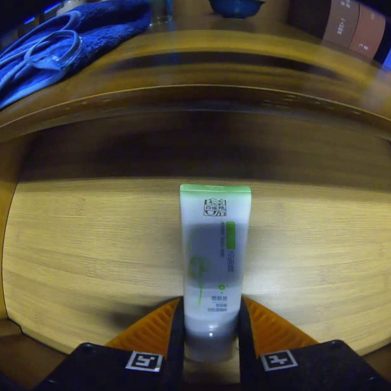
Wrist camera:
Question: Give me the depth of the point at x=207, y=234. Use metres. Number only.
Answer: 0.108

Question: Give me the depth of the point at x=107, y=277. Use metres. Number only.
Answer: 0.143

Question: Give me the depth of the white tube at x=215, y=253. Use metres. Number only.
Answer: 0.107

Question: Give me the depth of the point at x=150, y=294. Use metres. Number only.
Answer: 0.137

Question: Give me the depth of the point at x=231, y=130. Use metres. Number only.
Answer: 0.181

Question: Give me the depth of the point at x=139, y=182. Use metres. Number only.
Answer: 0.168

